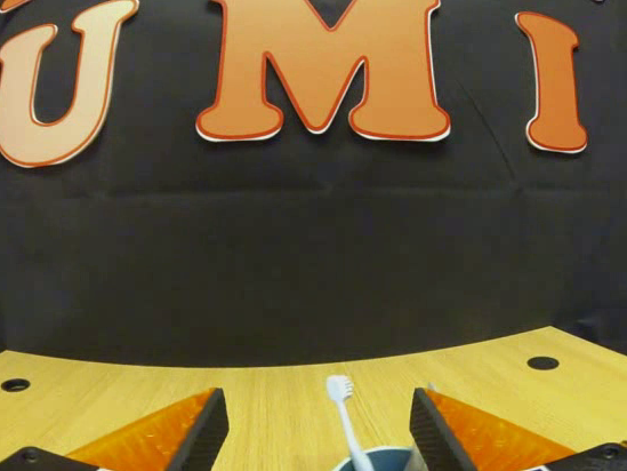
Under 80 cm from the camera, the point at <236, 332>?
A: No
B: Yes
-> B
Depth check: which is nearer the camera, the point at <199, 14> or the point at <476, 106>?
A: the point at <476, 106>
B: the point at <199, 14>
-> B
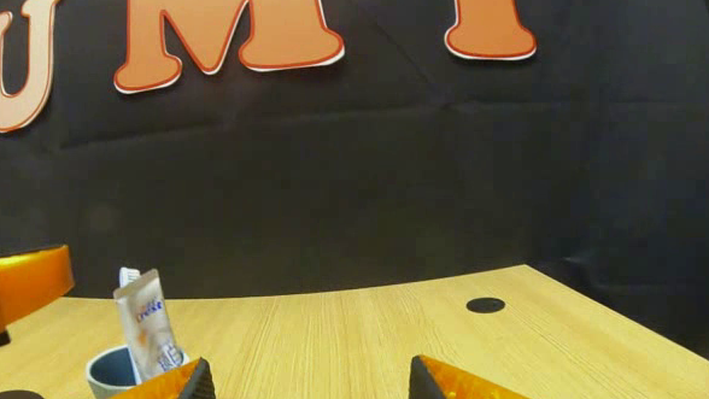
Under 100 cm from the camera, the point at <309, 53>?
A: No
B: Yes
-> B
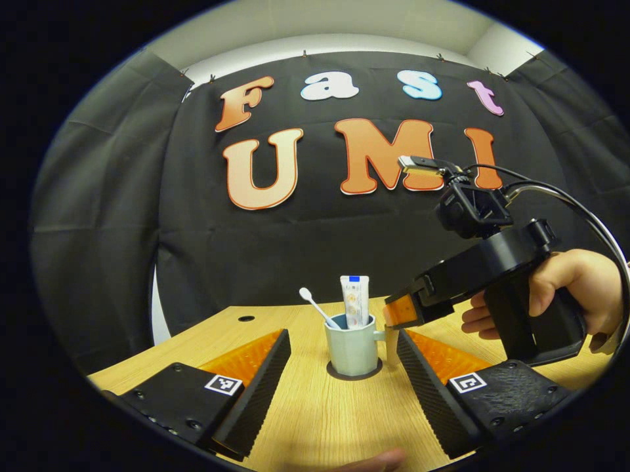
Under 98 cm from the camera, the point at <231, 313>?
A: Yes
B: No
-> A
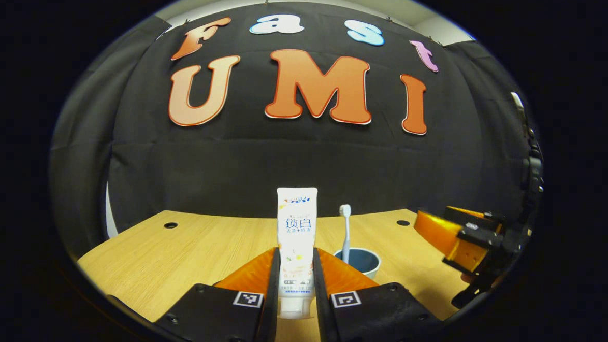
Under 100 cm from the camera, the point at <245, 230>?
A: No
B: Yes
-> B
